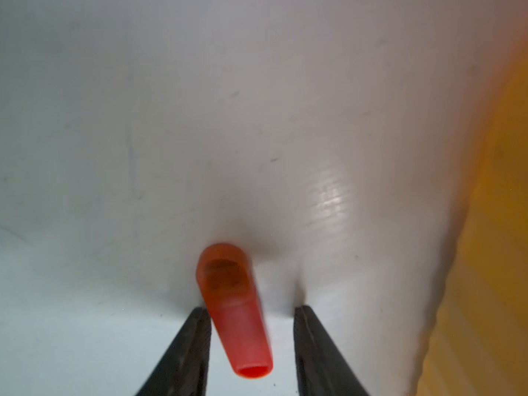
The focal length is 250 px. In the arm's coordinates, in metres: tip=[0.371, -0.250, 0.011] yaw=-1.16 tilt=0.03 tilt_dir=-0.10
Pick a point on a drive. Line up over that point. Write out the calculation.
Drive: pixel (233, 311)
Going straight down, the gripper lands at: (255, 318)
Offset right in the picture ~ -0.008 m
Offset up in the picture ~ 0.012 m
Picture right, in the arm's axes = (cos(yaw), sin(yaw)) = (cos(-1.16), sin(-1.16)) = (0.399, -0.917)
Picture up, in the arm's axes = (-sin(yaw), cos(yaw)) = (0.917, 0.399)
Move = offset right * picture right + offset up * picture up = -0.008 * (0.399, -0.917) + 0.012 * (0.917, 0.399) = (0.008, 0.012) m
New position = tip + move = (0.371, -0.250) + (0.008, 0.012) = (0.379, -0.238) m
Distance to move = sqrt(0.008**2 + 0.012**2) = 0.014 m
Already lined up (within 0.02 m)? 0.014 < 0.02, so yes
